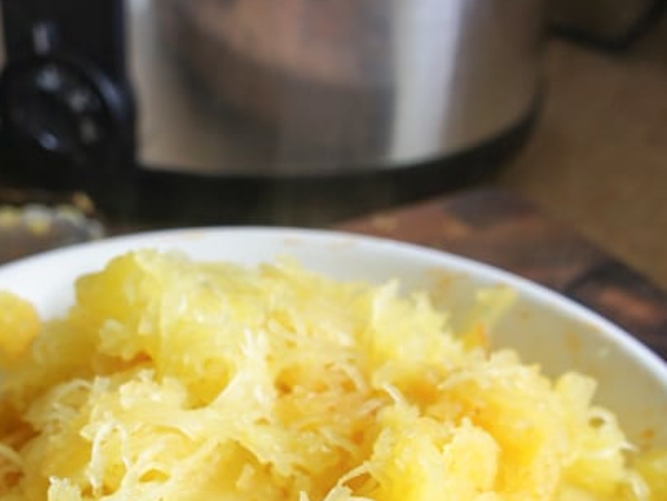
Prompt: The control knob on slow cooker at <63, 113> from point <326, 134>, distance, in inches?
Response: Best guess: 4.0 in.

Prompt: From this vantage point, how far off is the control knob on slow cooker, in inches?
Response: Approximately 29.6 in.

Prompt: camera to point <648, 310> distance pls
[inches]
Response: The camera is 27.3 in from point <648, 310>.

